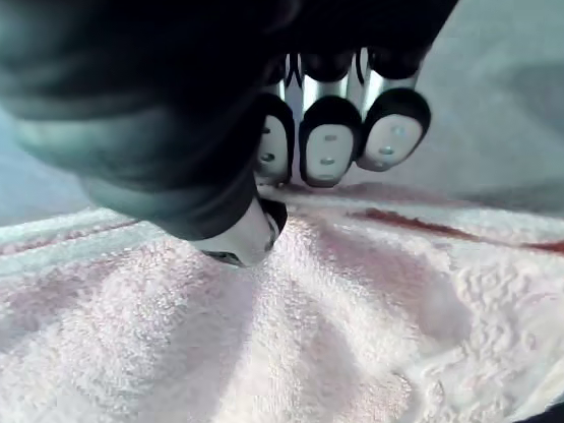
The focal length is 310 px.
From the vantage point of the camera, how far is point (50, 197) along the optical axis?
0.480 ft

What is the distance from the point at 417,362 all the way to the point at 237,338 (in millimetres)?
86

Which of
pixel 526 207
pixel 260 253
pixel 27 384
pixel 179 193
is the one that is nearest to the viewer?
pixel 179 193

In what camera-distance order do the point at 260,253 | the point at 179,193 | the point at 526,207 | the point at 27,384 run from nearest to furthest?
1. the point at 179,193
2. the point at 260,253
3. the point at 27,384
4. the point at 526,207

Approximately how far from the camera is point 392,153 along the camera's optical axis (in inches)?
4.11

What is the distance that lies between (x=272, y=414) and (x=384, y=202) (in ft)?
0.365

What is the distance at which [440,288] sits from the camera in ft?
0.504

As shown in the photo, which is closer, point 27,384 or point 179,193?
point 179,193

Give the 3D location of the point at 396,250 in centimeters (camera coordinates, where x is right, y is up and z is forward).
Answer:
(5.8, -2.0, 15.8)

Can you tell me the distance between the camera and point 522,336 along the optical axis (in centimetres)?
15.0

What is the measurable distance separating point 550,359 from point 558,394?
0.016 m

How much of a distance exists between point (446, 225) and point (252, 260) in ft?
0.341

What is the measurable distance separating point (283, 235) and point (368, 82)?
0.083 m

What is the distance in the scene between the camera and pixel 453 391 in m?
0.146

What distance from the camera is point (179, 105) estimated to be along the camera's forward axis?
5.1 cm

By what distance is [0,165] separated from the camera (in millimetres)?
155

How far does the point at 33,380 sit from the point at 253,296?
0.103m

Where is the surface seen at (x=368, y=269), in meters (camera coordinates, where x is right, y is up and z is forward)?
(0.043, -0.029, 0.154)

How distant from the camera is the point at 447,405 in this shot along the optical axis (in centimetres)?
14.6

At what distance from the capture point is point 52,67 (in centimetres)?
4.2

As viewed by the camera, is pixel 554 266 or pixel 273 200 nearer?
pixel 273 200

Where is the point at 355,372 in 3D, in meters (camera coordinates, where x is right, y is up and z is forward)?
(0.035, -0.077, 0.147)

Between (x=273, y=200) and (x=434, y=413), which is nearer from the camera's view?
(x=273, y=200)
